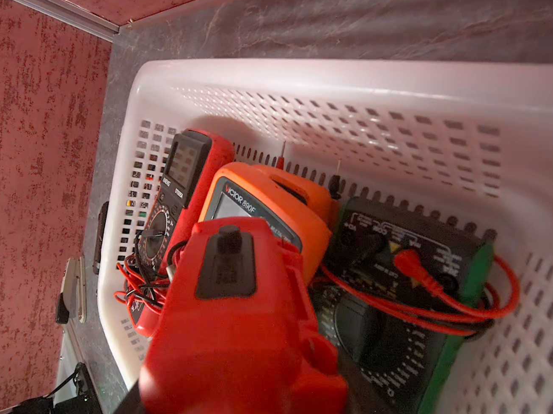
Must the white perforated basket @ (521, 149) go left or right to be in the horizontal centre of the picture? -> Left
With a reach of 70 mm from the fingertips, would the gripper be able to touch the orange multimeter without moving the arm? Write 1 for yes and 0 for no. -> 0
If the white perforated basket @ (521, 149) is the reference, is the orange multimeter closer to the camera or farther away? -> Farther
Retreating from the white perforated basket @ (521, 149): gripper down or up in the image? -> Down
